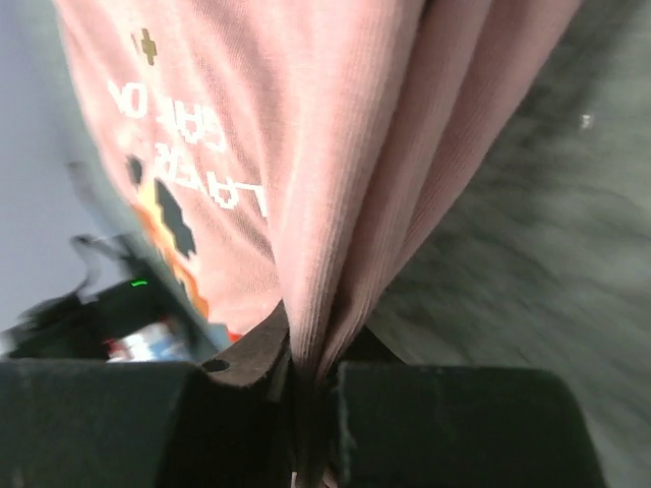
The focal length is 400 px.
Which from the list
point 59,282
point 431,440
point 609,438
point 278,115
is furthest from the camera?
point 59,282

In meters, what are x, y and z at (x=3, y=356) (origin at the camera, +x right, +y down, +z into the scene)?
(-0.308, 0.107, 0.368)

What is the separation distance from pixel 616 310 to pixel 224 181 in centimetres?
13.1

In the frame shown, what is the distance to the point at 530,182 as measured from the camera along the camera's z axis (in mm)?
85

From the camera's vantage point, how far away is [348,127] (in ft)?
0.243

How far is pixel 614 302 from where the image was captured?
0.081 meters

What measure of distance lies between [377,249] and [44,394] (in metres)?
0.064

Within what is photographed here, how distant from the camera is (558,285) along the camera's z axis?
89 millimetres

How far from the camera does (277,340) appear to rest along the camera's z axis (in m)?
0.091

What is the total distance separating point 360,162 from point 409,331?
3.19 inches

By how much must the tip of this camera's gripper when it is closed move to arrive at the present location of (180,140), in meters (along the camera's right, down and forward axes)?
(-0.059, -0.061, 0.017)

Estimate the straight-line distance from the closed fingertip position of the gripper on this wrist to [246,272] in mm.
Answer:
37

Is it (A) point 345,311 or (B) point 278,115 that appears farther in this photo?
(B) point 278,115

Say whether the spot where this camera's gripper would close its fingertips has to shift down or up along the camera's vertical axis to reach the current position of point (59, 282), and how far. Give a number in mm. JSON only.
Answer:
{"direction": "down", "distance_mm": 53}

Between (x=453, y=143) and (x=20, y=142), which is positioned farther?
(x=20, y=142)

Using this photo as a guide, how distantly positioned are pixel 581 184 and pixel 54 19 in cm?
45.5

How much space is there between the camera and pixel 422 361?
0.140 metres

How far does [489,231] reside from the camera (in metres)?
0.098

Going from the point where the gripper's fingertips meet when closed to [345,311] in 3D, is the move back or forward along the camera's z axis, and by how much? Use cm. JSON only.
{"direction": "back", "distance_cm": 5.7}

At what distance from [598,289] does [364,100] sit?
62 mm

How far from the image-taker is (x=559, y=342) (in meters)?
0.095

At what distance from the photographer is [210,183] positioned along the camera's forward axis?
0.162 metres

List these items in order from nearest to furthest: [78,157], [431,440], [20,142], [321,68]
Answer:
[431,440] < [321,68] < [20,142] < [78,157]

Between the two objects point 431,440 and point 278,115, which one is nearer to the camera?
point 431,440

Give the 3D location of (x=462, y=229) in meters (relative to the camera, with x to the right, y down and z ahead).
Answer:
(0.033, -0.003, 0.104)

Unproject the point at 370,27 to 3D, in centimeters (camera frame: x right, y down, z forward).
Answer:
(0.6, -3.6, 6.7)

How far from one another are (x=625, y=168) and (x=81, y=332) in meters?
0.473
